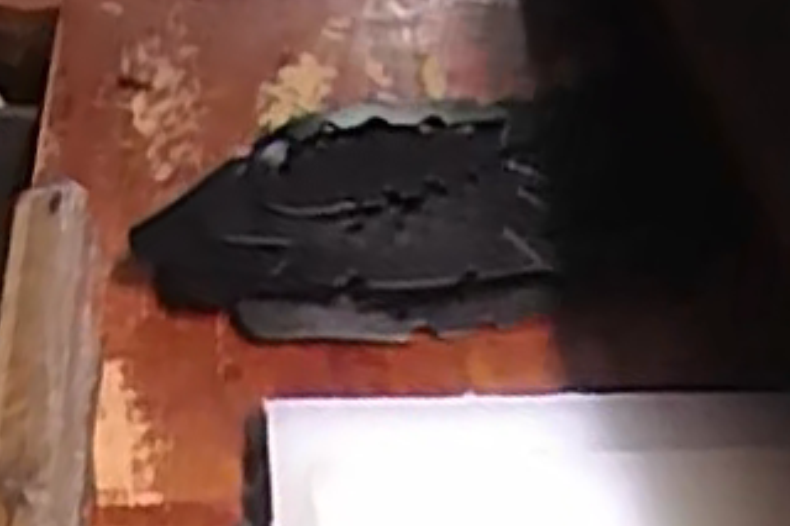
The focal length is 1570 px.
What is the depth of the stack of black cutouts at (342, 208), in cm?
71.7
